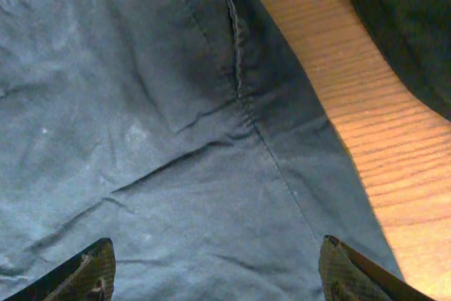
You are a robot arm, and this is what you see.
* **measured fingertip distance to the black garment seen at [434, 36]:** 16 cm
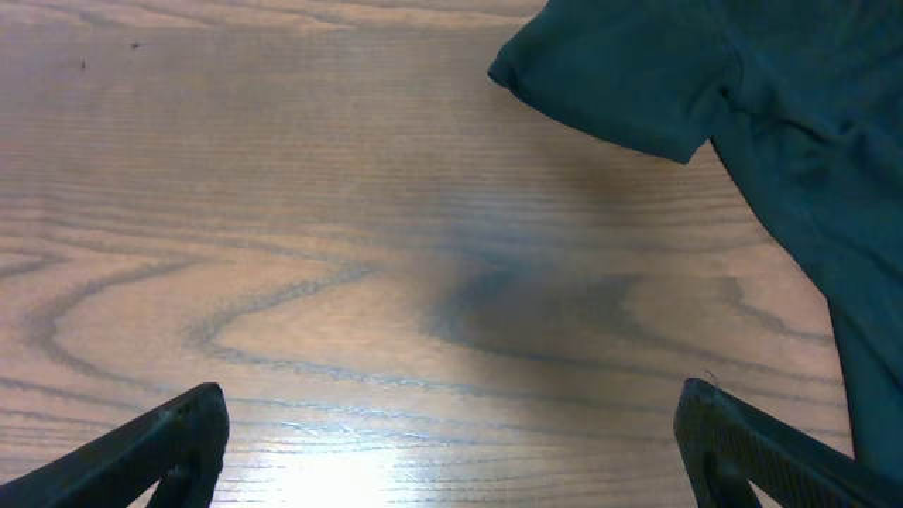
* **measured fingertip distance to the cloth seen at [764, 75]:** 32 cm
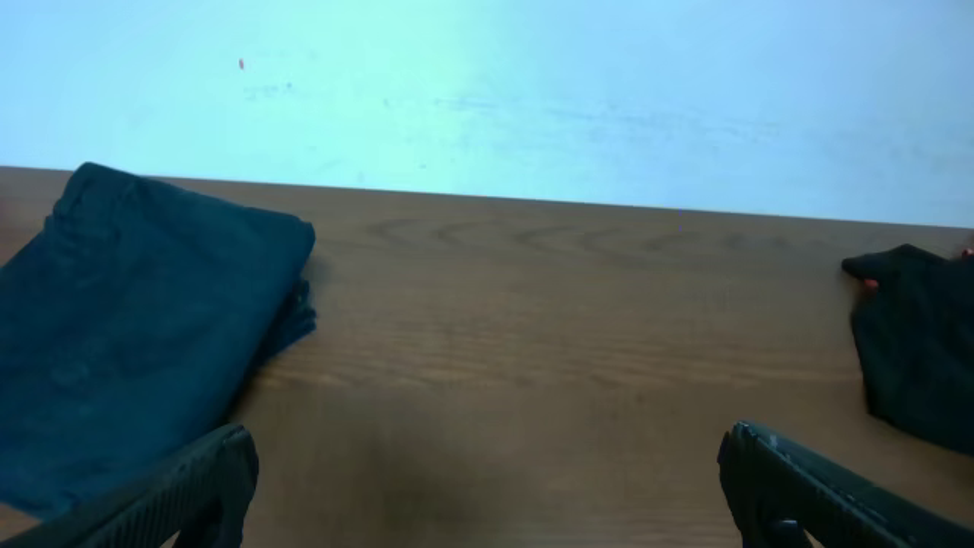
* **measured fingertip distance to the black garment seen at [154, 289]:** 42 cm
